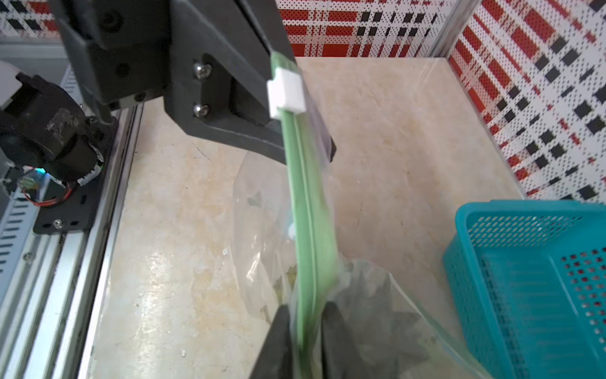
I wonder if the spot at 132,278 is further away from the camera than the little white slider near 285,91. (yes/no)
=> Yes
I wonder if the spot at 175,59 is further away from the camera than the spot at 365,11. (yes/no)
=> No
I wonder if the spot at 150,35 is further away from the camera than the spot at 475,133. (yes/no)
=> No
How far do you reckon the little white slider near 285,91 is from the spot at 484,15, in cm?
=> Approximately 71.1 cm.
